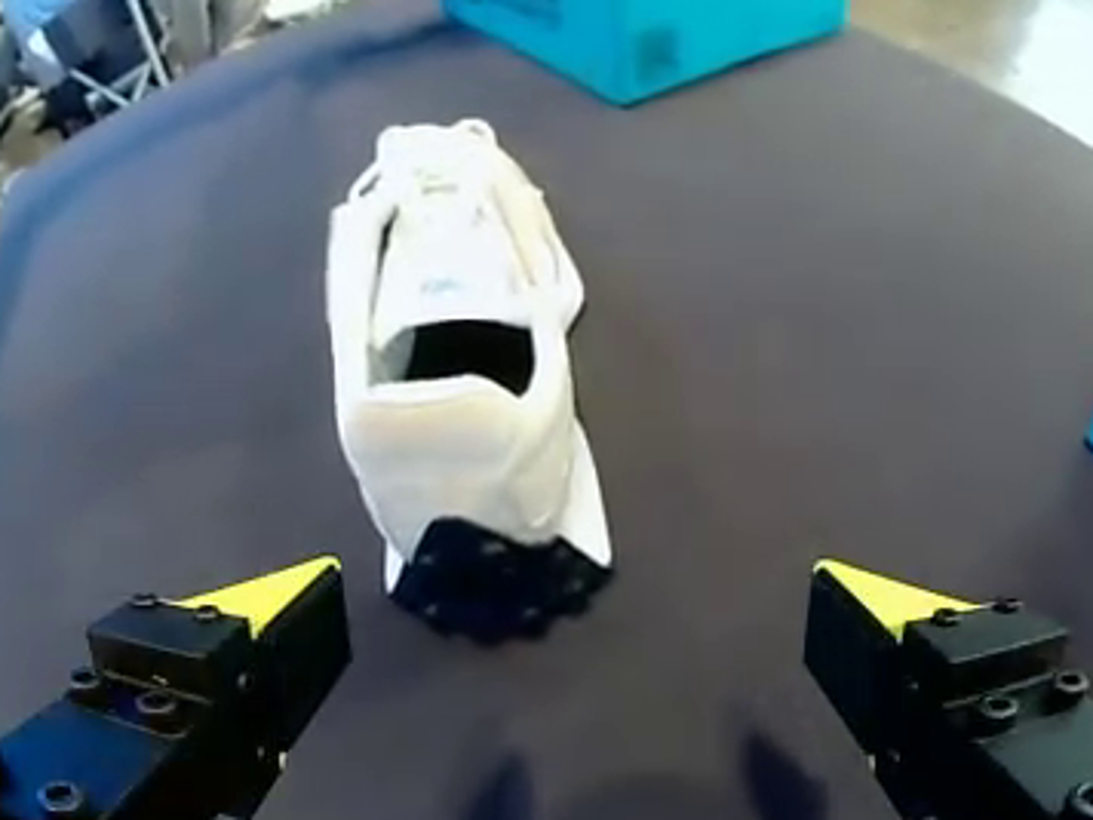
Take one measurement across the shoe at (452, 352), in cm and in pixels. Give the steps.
Real size ≈ 8.2 cm
Edge pixels: (337, 365), (563, 341)
Size in the image = √((563 - 337)² + (365 - 341)²) = 227 px
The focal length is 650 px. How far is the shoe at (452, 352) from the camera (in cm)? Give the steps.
Distance from the camera = focal length · real size / size in the image = 650 · 8.2 / 227 = 23.5 cm
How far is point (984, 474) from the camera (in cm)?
25.9
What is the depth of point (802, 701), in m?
0.21
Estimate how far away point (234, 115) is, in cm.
60.2
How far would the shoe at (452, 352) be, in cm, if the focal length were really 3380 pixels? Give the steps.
Distance from the camera = focal length · real size / size in the image = 3380 · 8.2 / 227 = 122.1 cm
